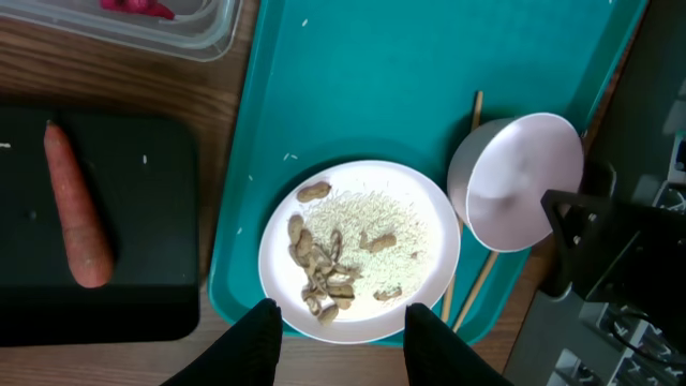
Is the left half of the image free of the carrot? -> No
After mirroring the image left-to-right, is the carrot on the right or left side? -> Right
